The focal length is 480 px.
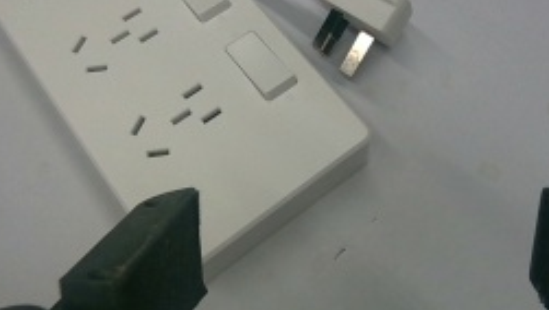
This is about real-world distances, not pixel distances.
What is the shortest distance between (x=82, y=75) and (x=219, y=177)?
0.225ft

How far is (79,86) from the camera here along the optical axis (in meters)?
0.19

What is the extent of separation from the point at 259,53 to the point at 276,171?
0.05m

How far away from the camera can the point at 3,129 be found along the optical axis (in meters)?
0.21

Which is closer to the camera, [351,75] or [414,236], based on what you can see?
[414,236]

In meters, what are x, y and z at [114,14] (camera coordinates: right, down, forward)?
(-0.062, -0.055, 0.199)

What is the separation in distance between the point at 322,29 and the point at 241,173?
7.2 centimetres

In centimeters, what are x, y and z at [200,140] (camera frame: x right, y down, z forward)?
(-2.6, -0.5, 17.5)

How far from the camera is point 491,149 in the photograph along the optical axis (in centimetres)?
18.9

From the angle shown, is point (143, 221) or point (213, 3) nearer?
point (143, 221)

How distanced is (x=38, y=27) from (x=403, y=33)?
0.15 meters

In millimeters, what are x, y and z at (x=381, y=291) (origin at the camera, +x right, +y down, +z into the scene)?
(40, 51, 172)

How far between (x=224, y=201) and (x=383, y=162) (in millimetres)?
68

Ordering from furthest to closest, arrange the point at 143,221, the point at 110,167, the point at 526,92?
the point at 526,92
the point at 110,167
the point at 143,221

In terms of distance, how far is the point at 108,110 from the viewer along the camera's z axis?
18.3 centimetres

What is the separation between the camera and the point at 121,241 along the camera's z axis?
7.9 centimetres

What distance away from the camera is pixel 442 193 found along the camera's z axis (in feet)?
0.60

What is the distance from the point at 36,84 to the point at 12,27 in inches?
1.05

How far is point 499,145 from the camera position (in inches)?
7.46

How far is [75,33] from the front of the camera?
0.20 metres

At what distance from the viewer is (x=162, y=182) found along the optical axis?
17.0 centimetres

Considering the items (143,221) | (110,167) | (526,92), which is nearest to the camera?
(143,221)
